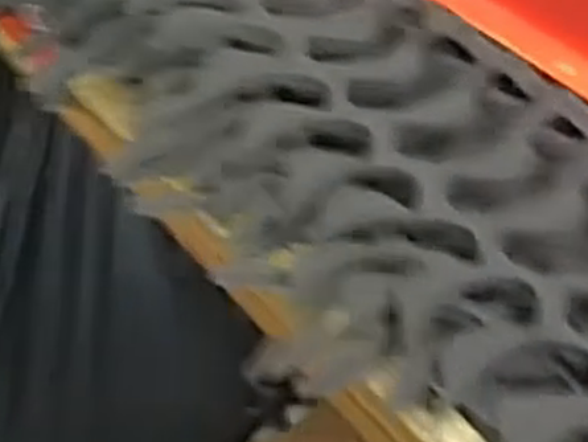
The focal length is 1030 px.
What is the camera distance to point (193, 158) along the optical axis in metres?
0.722

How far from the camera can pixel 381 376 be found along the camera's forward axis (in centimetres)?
63.2

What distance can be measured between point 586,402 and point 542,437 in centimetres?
3.0

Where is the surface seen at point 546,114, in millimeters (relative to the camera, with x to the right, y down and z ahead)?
(172, -73, 706)

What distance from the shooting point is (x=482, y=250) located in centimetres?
62.0

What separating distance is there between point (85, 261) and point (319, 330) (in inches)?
29.58

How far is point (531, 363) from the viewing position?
0.608 m

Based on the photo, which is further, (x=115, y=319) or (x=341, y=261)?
(x=115, y=319)

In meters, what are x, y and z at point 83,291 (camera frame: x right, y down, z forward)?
(-0.278, 0.094, 1.366)

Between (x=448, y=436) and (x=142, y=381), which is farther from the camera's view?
(x=142, y=381)

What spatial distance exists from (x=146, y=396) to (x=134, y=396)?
0.018 metres

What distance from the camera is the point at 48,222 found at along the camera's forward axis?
4.278 ft

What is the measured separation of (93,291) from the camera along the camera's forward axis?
1.371m

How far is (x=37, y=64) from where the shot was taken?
0.899m

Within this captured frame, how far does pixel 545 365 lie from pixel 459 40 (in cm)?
27.1

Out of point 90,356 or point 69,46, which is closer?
point 69,46

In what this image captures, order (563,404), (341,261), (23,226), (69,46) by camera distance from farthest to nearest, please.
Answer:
(23,226), (69,46), (341,261), (563,404)

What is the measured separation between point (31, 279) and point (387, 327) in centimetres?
82.0

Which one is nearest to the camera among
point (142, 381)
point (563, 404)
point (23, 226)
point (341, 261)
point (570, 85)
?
point (563, 404)

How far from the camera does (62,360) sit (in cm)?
139.6

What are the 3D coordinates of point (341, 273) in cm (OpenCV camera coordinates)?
(3.0, 3.3, 65.1)

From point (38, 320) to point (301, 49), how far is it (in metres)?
0.756

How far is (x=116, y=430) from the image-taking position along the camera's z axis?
1.509 m
